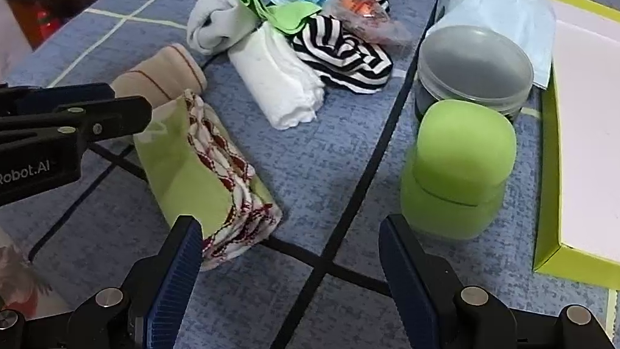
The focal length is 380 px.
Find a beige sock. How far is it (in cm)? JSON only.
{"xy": [169, 72], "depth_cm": 25.7}
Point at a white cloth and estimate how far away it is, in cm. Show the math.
Position in the image: (284, 86)
Edge pixels: (253, 97), (301, 61)
Span in the image = sqrt((301 - 253)**2 + (97 - 61)**2) = 60 px
Physical span ~ 4.2 cm
Distance from the camera = focal length * physical span / span in the image = 380 * 4.2 / 60 = 26.6 cm
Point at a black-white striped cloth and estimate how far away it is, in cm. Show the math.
Position in the image: (355, 64)
Edge pixels: (300, 30), (385, 85)
Span in the image = sqrt((385 - 300)**2 + (85 - 30)**2) = 101 px
Physical span ~ 7.1 cm
Distance from the camera = focal length * physical span / span in the image = 380 * 7.1 / 101 = 26.7 cm
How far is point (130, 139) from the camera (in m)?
0.267
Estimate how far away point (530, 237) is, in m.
0.175
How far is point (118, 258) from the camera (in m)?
0.198
